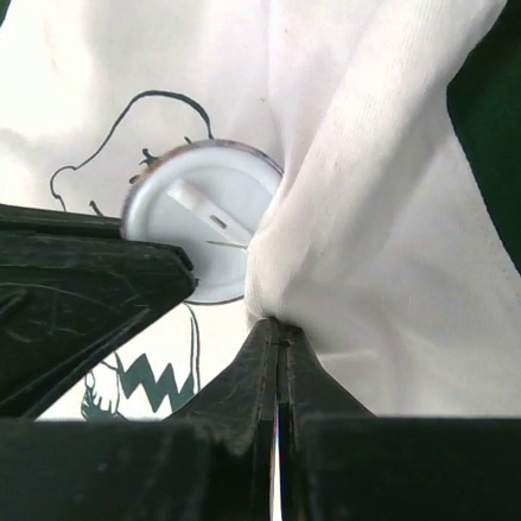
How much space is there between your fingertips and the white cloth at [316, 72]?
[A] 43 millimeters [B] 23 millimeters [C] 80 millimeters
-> C
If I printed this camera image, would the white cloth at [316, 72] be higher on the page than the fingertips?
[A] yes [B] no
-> A
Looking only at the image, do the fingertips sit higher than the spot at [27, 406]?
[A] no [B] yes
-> B
